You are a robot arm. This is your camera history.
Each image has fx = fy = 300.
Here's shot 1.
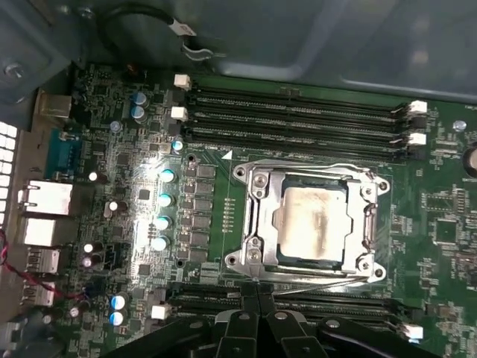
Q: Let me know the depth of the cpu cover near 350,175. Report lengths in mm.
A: about 189 millimeters
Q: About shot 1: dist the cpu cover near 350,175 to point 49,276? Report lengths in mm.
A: about 190 millimeters
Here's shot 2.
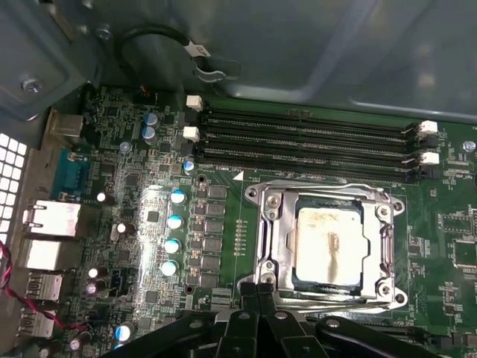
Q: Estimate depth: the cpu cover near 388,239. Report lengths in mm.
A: about 179 millimeters
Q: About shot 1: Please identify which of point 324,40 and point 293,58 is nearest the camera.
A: point 324,40
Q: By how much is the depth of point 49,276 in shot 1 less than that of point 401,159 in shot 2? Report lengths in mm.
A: 26 millimeters
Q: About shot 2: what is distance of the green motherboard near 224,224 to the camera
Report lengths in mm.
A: about 180 millimeters
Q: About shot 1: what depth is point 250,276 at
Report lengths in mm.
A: about 182 millimeters
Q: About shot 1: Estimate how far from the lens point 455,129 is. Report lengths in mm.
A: about 200 millimeters
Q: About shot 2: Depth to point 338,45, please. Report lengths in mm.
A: about 143 millimeters
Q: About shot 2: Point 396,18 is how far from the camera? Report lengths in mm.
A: about 122 millimeters
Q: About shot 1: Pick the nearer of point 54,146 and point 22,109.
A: point 22,109
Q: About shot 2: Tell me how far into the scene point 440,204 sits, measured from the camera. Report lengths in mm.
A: about 191 millimeters
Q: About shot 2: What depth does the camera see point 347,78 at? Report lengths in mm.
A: about 168 millimeters
